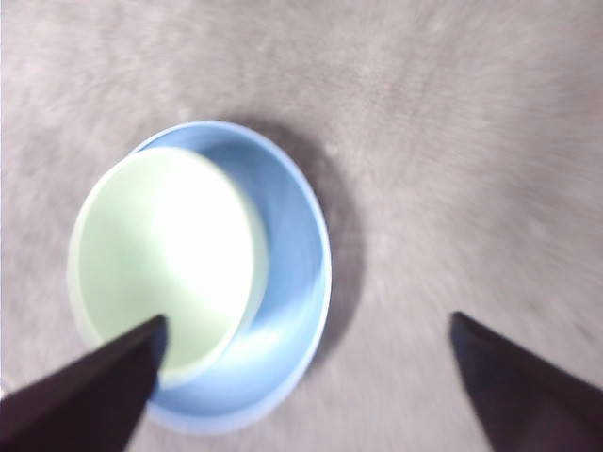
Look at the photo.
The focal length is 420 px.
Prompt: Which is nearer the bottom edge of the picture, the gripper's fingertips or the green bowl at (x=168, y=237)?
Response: The gripper's fingertips

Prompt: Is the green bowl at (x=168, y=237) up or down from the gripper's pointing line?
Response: Down

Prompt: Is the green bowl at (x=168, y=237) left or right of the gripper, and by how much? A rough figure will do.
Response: 0.10 metres left

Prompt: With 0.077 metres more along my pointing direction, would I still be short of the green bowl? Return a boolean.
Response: True

